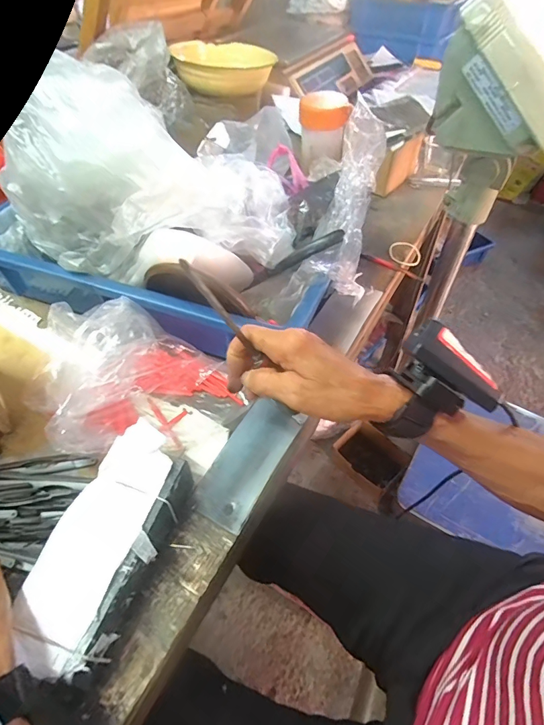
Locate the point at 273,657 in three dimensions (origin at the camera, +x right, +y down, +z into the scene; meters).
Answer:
(0.002, 0.567, 0.797)

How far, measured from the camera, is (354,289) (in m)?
0.51

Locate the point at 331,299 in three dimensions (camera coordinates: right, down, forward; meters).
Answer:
(0.074, -0.078, 0.513)

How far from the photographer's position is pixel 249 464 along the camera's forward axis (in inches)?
14.25

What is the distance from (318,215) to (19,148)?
0.31 m

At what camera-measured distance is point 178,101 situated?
661 millimetres

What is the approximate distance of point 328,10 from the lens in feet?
3.56

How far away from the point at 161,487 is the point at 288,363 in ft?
0.45

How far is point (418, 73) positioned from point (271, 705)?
4.220ft

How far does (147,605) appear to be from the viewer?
30.1cm

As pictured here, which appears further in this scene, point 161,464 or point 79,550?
point 161,464

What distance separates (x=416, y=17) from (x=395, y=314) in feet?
2.42

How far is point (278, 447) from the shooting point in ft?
1.22

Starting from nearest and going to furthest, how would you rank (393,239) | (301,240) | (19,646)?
(19,646) < (301,240) < (393,239)

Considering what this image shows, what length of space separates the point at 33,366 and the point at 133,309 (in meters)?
0.14

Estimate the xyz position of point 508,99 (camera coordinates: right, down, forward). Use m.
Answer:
(0.225, -0.251, 0.395)

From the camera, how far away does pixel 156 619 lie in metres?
0.30

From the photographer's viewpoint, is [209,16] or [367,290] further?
[209,16]

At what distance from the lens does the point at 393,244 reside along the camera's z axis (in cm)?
58.6

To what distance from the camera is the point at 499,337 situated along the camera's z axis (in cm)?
132.2

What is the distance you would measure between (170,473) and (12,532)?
5.14 inches

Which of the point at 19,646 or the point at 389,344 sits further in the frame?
the point at 389,344

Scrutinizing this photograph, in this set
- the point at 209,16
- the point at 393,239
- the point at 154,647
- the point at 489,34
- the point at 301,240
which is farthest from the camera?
the point at 209,16
